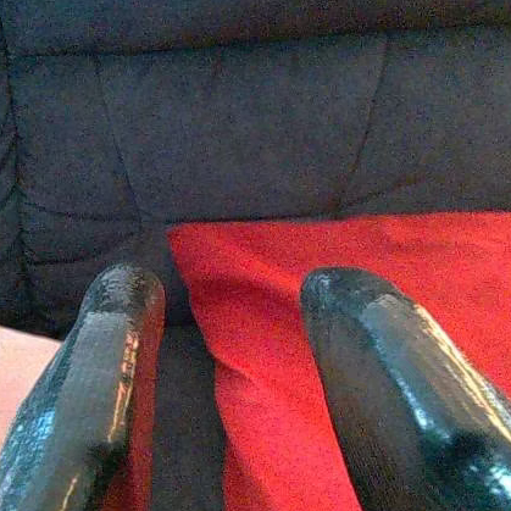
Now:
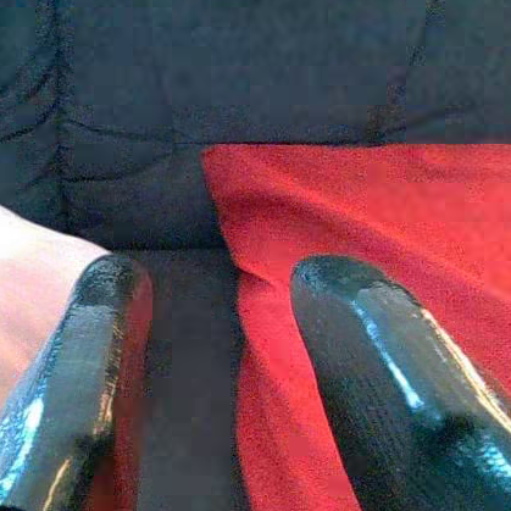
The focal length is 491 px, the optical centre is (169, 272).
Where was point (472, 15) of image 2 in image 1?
[416, 94]
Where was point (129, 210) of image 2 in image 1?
hidden
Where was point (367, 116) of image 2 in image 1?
[327, 190]
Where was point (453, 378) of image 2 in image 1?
on the gripper
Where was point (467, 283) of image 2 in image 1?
hidden
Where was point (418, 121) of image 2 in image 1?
[376, 193]
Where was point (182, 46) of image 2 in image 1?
[141, 130]
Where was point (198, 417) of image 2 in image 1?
out of view
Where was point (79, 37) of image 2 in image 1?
[37, 123]
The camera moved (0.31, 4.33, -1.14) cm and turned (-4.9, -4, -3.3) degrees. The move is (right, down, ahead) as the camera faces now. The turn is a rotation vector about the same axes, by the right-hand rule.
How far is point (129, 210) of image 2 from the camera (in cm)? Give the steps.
Match in image 1: hidden, so can't triangulate
Depth: about 57.8 cm
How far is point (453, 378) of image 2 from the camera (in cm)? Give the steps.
Match in image 1: it moves with the camera, so can't triangulate
Depth: about 6.0 cm
